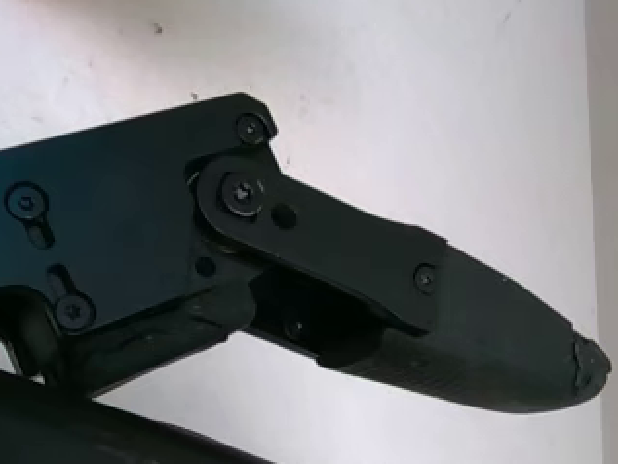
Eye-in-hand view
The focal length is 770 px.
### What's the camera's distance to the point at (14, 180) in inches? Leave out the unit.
3

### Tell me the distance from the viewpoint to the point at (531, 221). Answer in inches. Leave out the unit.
22

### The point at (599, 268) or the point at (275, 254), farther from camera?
point at (599, 268)

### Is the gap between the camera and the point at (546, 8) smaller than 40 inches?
Yes

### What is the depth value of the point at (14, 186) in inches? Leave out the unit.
3

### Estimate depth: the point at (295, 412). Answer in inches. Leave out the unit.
11

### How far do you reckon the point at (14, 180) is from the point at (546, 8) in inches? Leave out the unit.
29

